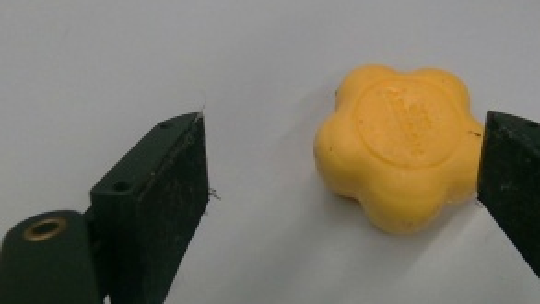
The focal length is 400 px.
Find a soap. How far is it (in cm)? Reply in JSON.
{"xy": [395, 144], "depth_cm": 13.7}
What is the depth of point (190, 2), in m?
0.228
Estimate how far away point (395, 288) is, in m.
0.145
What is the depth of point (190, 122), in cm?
9.4
